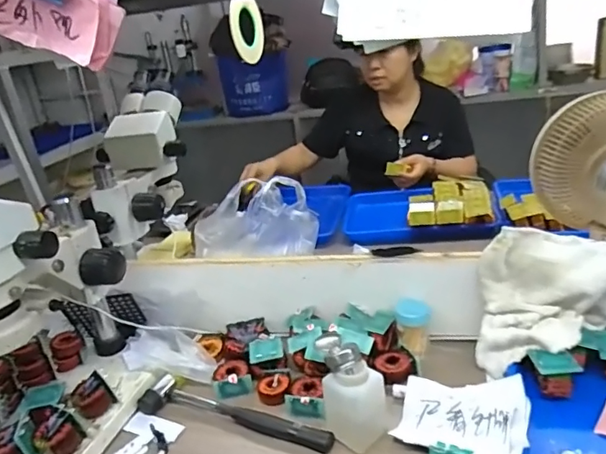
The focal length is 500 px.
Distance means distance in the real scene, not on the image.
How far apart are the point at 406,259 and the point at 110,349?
1.560 feet

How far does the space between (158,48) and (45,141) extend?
0.70 m

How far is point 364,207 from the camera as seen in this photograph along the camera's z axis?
1210 millimetres

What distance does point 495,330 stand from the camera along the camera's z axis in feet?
2.11

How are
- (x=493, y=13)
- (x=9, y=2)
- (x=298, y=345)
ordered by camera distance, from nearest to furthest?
(x=493, y=13) < (x=9, y=2) < (x=298, y=345)

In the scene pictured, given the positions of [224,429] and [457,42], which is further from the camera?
[457,42]

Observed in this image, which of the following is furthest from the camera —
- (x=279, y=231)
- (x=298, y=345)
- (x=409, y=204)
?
(x=409, y=204)

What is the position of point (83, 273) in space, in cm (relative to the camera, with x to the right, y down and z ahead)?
(-29.5, 6.3, 67.4)

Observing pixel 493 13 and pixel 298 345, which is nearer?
pixel 493 13

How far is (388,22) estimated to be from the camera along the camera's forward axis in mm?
360

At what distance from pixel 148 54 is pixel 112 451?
2.23m

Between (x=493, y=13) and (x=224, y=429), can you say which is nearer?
(x=493, y=13)

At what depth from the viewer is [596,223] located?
745 millimetres

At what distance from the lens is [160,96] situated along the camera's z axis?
101.8cm

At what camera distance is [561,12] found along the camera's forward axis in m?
2.18

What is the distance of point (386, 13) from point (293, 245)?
56.9 centimetres

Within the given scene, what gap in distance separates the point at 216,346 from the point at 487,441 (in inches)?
15.83

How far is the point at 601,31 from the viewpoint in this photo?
2.03m

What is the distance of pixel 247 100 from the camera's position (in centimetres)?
228.1

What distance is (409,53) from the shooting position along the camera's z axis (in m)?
1.37

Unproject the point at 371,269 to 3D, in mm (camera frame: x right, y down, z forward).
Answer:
(100, 62, 723)

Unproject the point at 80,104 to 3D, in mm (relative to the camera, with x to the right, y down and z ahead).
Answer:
(-1187, -657, 2665)

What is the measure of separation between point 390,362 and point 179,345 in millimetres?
307
